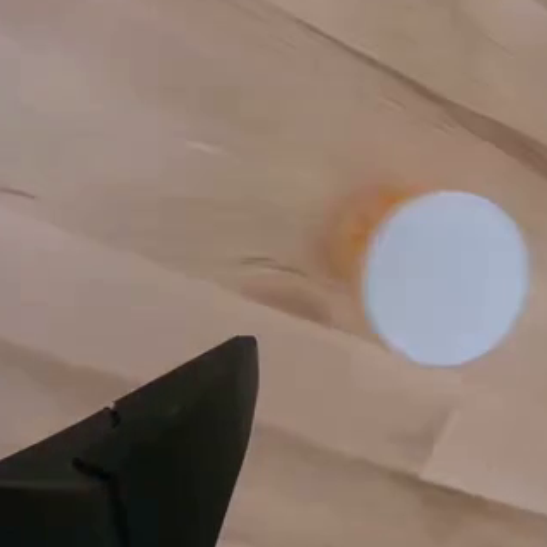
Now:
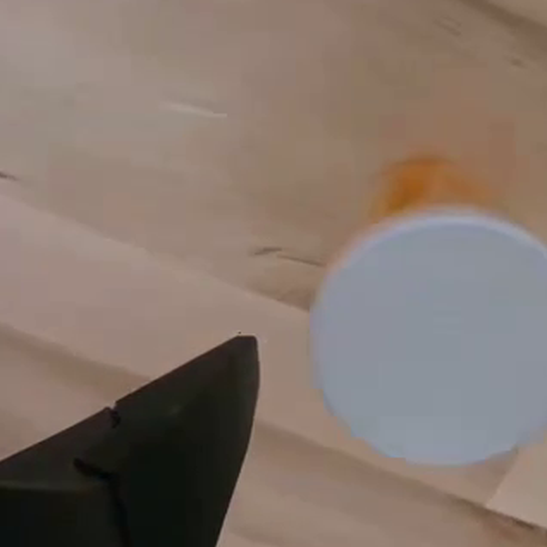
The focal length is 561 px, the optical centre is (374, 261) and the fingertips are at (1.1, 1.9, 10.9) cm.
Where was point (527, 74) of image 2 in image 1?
[445, 135]
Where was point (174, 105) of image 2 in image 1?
[184, 143]
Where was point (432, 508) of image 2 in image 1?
[375, 482]
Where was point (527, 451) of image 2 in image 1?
[456, 416]
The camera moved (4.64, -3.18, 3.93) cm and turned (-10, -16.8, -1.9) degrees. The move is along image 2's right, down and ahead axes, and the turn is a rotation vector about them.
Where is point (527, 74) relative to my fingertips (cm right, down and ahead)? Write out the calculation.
Same point in image 1: (445, 135)
Lens distortion: small
Corrected for the turn = (445, 135) rotated by (10, 16.8, 1.9) degrees = (641, 15)
Shift in x = 641 - 527 = 114 px
Pixels from centre = 641 - 374 = 267 px
Depth = (focal length * move right - pixels from centre * move ahead) / shift = (561 * 4.64 - 267 * 3.93) / 114 = (2603.04 - 1049.31) / 114 = 1553.73 / 114 = 13.6 cm
Right of the camera = (x - centre x) * depth / focal length = (527 - 374) * 13.6 / 561 = 3.7 cm
Down from the camera = (y - centre y) * depth / focal length = (74 - 261) * 13.6 / 561 = -4.5 cm
Offset = (right, down, depth) - fingertips = (3.7, -4.5, 13.6) - (1.1, 1.9, 10.9) = (2.6, -6.4, 2.7) cm
Would the fingertips close on that exact spot? no
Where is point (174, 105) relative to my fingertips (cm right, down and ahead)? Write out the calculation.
Same point in image 1: (184, 143)
Lens distortion: small
Corrected for the turn = (184, 143) rotated by (10, 16.8, 1.9) degrees = (356, 41)
Shift in x = 356 - 174 = 182 px
Pixels from centre = 356 - 374 = -18 px
Depth = (focal length * move right - pixels from centre * move ahead) / shift = (561 * 4.64 - (-18) * 3.93) / 182 = (2603.04 - (-70.74)) / 182 = 2673.78 / 182 = 14.7 cm
Right of the camera = (x - centre x) * depth / focal length = (174 - 374) * 14.7 / 561 = -5.2 cm
Down from the camera = (y - centre y) * depth / focal length = (105 - 261) * 14.7 / 561 = -4.1 cm
Offset = (right, down, depth) - fingertips = (-5.2, -4.1, 14.7) - (1.1, 1.9, 10.9) = (-6.3, -6.0, 3.8) cm
Would the fingertips close on that exact spot? no
